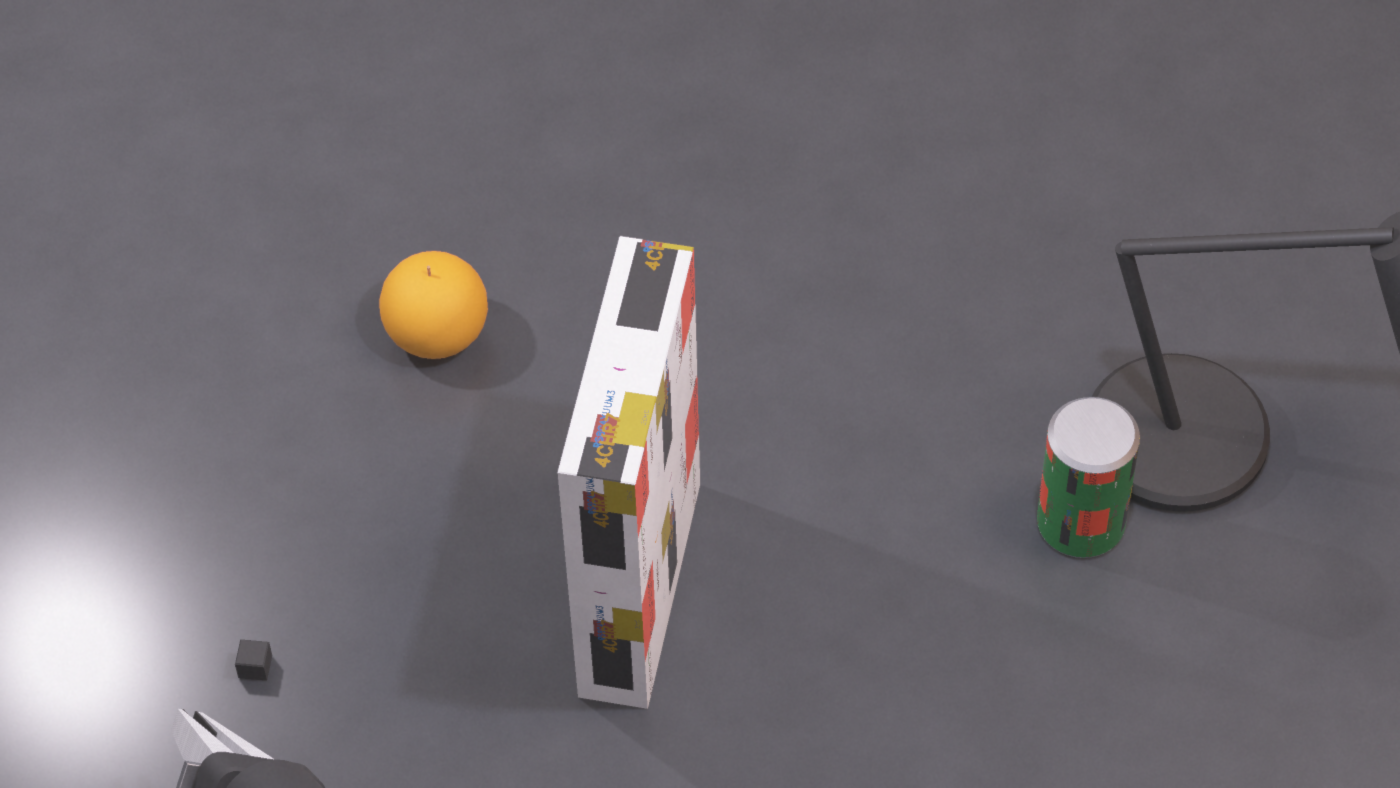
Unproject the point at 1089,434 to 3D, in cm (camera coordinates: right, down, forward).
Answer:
(27.9, 2.9, 239.2)

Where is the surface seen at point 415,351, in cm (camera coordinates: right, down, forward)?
(-21.8, -3.3, 255.5)

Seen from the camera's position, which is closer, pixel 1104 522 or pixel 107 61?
pixel 1104 522

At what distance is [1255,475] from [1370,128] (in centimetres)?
36.7

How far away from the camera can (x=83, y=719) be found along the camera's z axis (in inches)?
94.91

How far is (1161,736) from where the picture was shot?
2.389 m

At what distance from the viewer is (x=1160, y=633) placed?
2438mm

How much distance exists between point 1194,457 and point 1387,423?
15.9 cm

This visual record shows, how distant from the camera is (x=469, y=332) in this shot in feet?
8.368

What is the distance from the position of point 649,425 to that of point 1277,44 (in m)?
0.823

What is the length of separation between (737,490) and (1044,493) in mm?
235

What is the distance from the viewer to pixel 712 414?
2.555 meters

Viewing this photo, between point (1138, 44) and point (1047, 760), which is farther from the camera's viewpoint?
point (1138, 44)

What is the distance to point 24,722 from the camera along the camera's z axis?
2.410 meters

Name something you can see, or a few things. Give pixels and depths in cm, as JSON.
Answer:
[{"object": "block", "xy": [253, 660], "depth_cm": 241.2}, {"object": "box", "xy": [631, 471], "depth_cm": 217.1}]

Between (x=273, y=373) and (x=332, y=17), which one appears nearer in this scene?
(x=273, y=373)

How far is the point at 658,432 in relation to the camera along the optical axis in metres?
2.241

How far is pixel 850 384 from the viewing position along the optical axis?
8.430 feet
